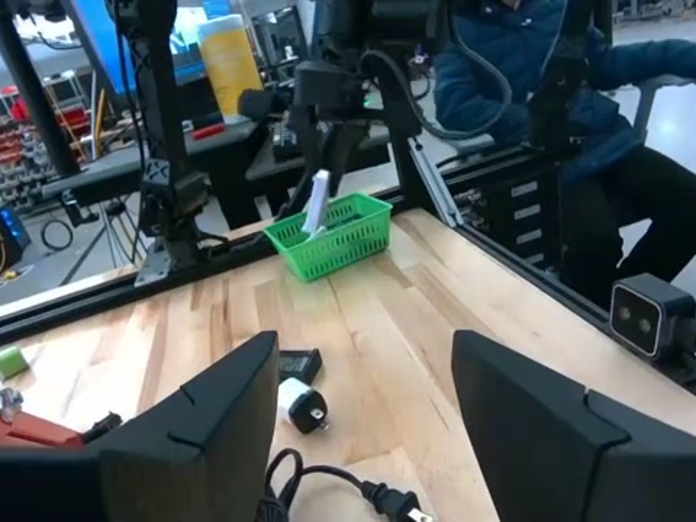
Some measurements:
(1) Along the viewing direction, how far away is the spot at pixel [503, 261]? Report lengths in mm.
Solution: 524
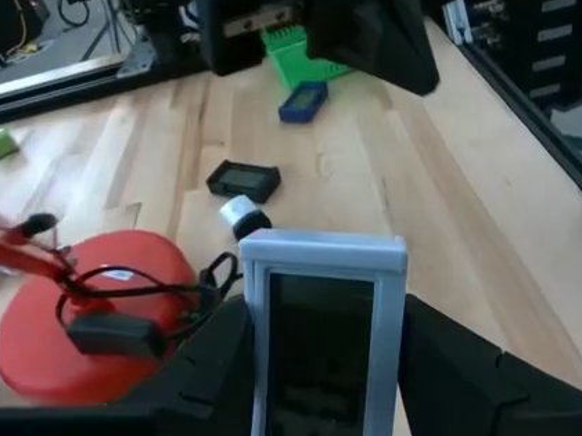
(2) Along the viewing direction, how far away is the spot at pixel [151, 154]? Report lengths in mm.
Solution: 504
